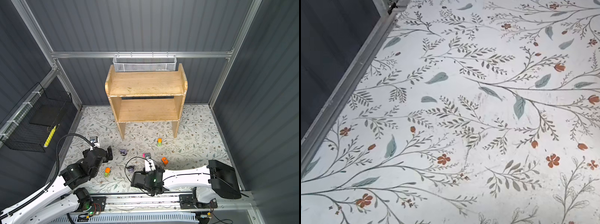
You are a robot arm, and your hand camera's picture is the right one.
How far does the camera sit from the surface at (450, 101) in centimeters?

That's 42.0 centimetres.

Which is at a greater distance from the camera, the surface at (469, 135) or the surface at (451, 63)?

The surface at (451, 63).

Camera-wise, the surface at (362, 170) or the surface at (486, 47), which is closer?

The surface at (362, 170) is the nearer one.

